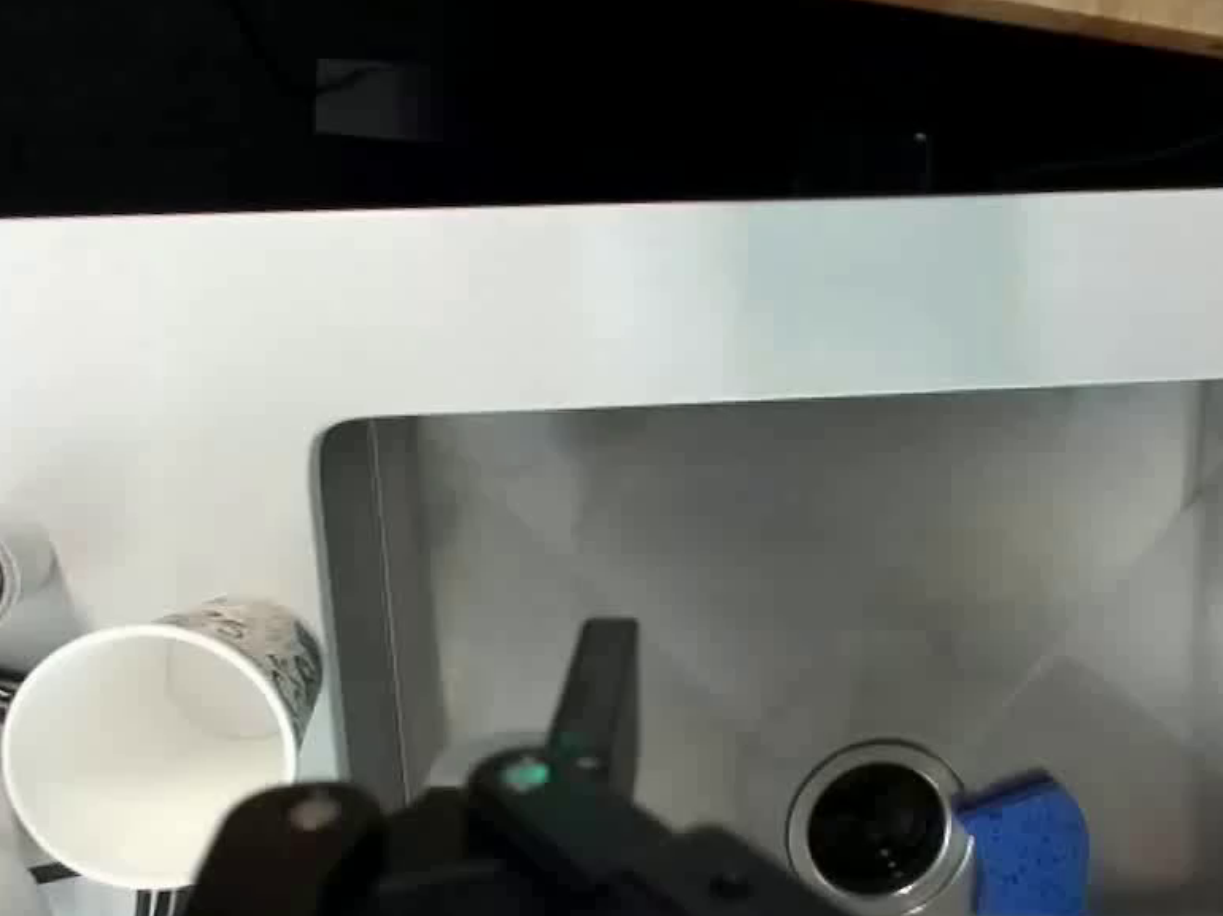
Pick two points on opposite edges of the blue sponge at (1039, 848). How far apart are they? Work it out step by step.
Actual size ~ 6.9 cm
Edges: (978, 860), (1089, 840)
Apparent size = sqrt((1089 - 978)**2 + (860 - 840)**2) = 113 px
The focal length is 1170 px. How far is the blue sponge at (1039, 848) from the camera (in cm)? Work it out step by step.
Distance = focal length * actual size / apparent size = 1170 * 6.9 / 113 = 71.4 cm
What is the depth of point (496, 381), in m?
0.47
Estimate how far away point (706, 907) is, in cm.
8.9
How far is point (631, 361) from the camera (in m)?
0.48
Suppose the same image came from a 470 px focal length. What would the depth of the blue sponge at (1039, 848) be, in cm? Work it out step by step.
Distance = focal length * actual size / apparent size = 470 * 6.9 / 113 = 28.7 cm
